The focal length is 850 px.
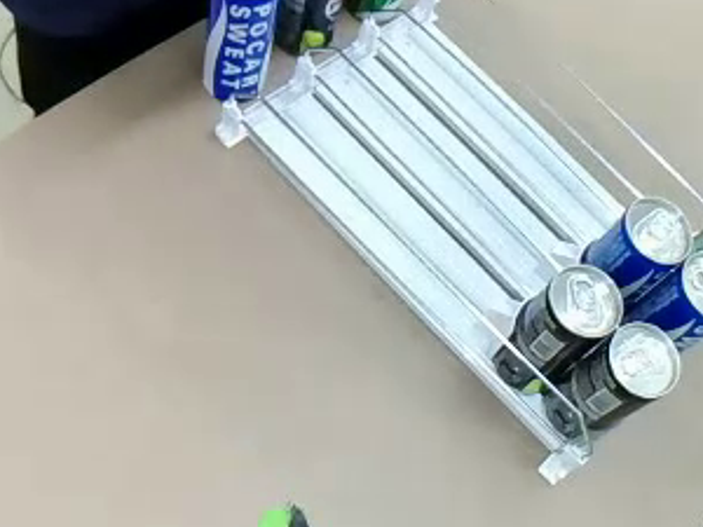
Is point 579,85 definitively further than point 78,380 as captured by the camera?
Yes

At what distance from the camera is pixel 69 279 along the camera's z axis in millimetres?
600

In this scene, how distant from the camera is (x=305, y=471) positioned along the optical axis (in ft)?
1.88

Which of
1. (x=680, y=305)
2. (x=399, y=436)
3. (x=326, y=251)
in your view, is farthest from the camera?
(x=326, y=251)

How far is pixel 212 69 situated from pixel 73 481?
326 millimetres

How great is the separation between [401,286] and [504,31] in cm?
30.0

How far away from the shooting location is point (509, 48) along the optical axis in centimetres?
77.6

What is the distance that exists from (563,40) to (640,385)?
414mm

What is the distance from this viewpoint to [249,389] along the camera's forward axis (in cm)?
59.2

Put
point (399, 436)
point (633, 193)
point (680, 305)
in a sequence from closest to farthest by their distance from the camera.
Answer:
point (680, 305) → point (399, 436) → point (633, 193)

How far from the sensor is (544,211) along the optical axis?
27.39 inches

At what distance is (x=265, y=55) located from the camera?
2.154 feet

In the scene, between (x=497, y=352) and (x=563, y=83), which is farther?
(x=563, y=83)

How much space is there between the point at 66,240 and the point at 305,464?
0.24 m

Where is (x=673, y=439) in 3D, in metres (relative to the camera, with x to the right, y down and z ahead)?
(0.256, 0.142, 0.636)

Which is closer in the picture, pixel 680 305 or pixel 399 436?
pixel 680 305

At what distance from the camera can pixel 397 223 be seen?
664 mm

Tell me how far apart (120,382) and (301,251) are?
0.17 meters

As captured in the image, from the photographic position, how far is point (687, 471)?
2.055ft

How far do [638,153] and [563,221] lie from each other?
128mm

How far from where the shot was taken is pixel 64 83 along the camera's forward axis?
2.953 feet

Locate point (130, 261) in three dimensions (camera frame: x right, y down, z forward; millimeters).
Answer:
(-164, -2, 614)

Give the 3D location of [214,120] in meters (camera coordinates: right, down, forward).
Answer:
(-0.113, -0.115, 0.679)
